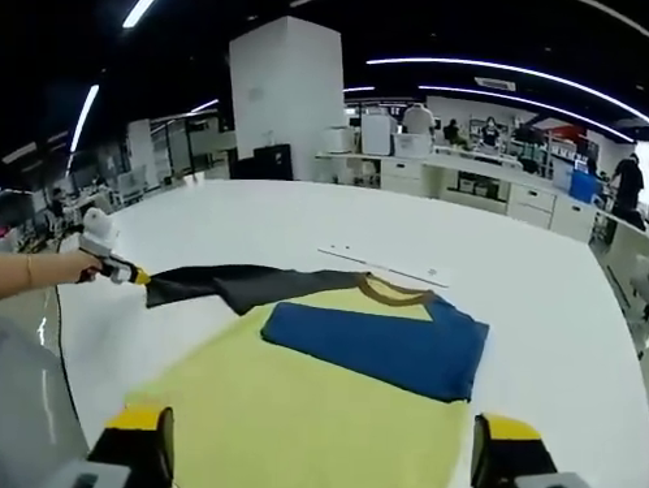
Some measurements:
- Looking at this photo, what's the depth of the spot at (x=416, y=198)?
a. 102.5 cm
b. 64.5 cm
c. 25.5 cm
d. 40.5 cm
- a.
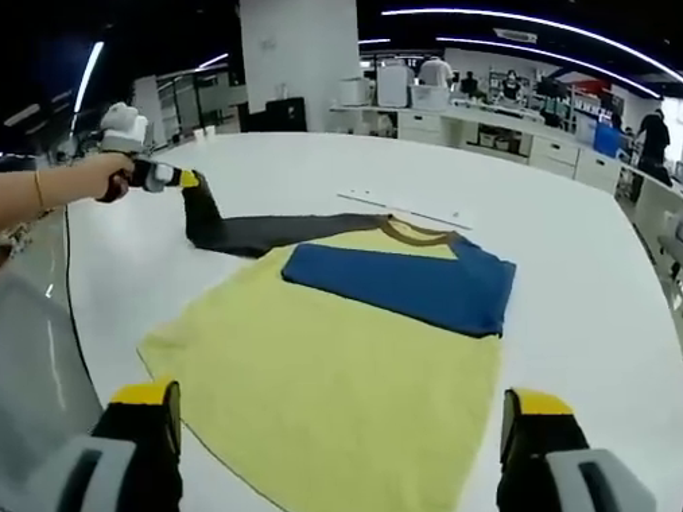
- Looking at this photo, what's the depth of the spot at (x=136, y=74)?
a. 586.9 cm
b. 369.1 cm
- b.
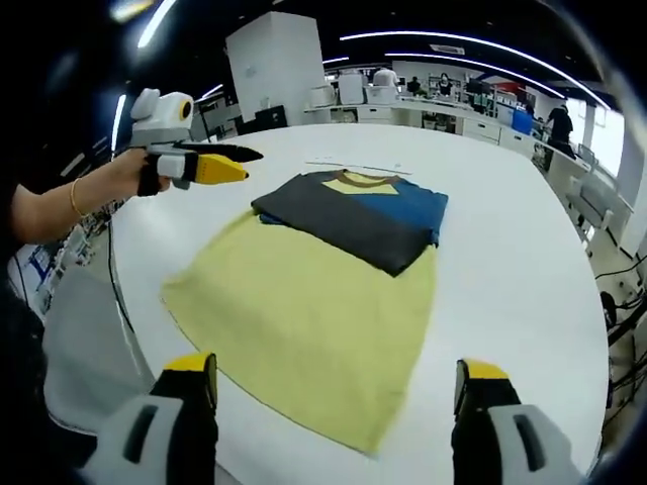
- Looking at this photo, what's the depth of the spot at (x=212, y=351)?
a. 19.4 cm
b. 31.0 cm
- a.
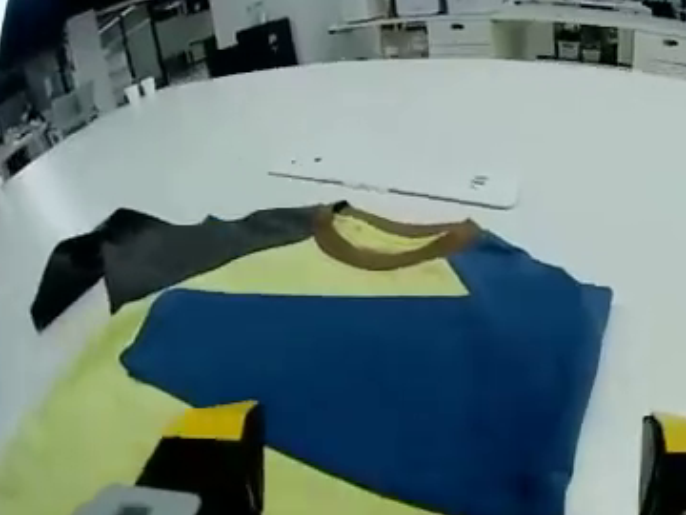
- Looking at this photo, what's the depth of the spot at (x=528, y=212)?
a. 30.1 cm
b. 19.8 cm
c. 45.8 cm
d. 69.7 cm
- a.
